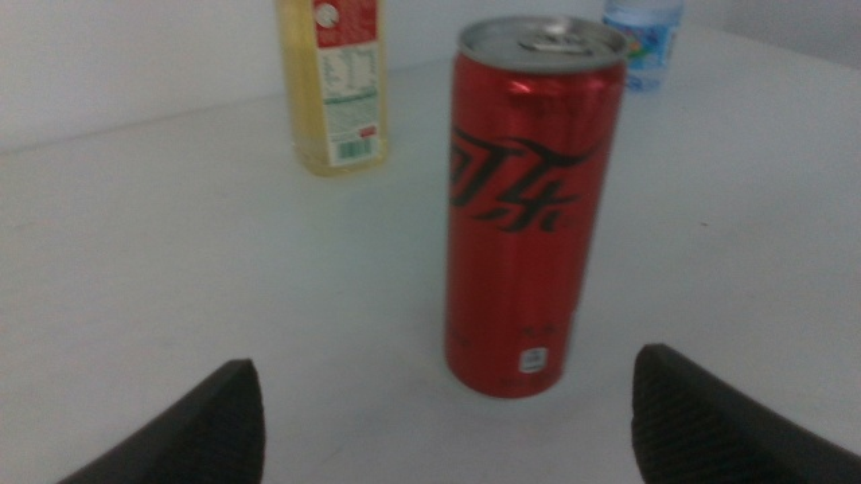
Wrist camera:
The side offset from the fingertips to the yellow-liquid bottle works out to 6.5 centimeters left.
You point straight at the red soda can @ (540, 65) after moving 2.8 centimeters right and 5.6 centimeters up.
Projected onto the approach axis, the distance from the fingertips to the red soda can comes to 8.3 centimeters.
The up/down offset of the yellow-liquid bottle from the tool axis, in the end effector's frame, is 4.8 centimeters up.
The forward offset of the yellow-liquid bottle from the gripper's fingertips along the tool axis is 29.8 centimeters.
